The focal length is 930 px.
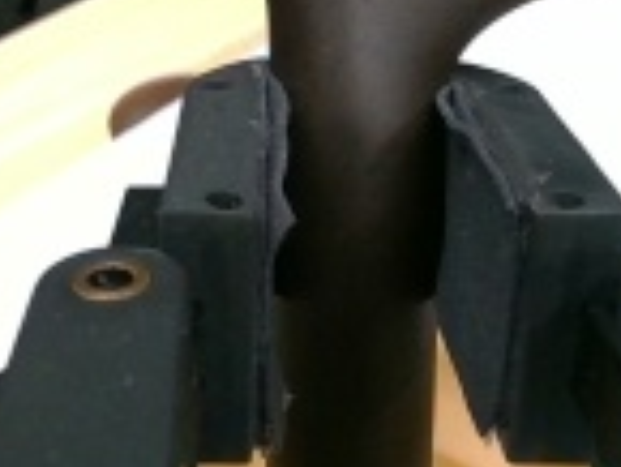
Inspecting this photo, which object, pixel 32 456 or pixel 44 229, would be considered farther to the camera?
pixel 44 229

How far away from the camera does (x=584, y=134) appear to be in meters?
0.300

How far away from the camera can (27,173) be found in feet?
1.016

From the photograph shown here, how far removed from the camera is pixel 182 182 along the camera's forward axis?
3.23 inches

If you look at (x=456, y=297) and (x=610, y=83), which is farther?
(x=610, y=83)

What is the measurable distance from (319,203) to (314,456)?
0.029 metres

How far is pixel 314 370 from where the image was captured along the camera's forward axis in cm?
10.5

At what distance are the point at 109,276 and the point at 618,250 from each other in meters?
0.043

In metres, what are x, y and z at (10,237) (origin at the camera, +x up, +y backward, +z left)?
(-0.001, -0.261, 0.085)

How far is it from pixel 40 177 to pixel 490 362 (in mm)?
246

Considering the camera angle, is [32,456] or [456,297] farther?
[456,297]

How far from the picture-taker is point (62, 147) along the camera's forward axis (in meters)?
0.319

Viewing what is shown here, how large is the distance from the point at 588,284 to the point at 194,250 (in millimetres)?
34

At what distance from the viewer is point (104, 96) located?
338 mm

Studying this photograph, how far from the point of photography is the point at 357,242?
0.101 metres

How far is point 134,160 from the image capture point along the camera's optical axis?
0.933 feet

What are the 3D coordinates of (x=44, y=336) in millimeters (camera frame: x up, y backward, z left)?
(-7, -68, 19)

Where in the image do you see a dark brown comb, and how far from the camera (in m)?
(391,57), 0.097 m
